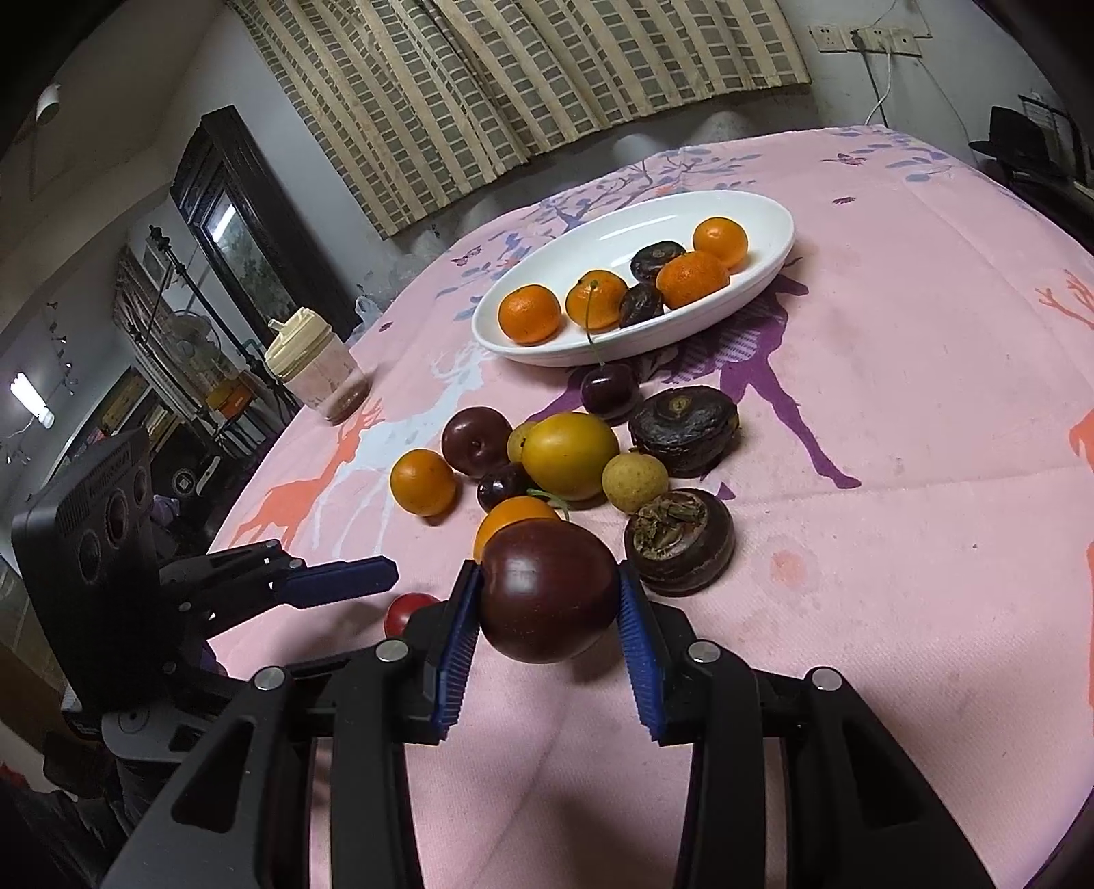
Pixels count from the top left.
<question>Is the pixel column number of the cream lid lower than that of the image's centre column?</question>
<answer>yes</answer>
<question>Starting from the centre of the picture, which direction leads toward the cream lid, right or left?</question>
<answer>left</answer>
